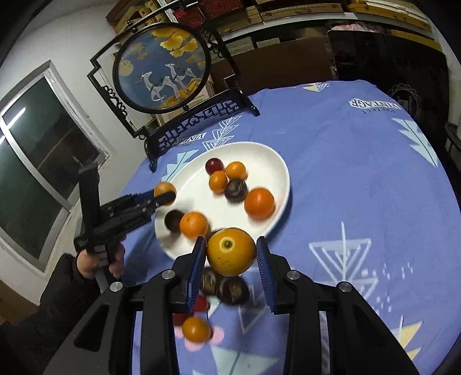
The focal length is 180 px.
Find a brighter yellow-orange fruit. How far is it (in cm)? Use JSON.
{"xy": [231, 250], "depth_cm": 11.2}
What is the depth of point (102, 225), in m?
0.18
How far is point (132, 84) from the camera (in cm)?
39.9
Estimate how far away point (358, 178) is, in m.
0.23
